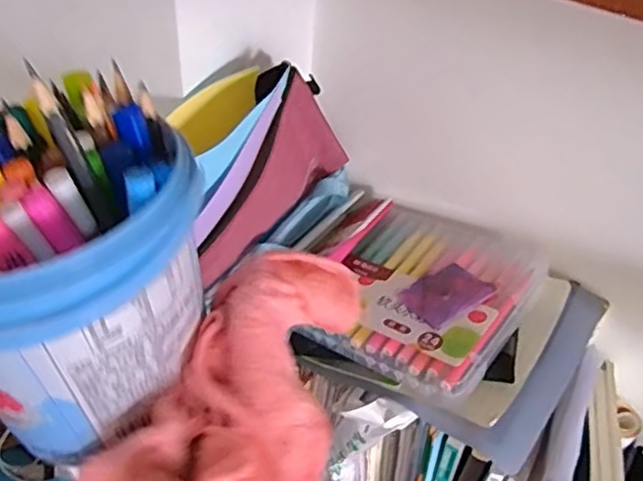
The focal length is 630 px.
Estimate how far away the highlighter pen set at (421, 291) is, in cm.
59.4
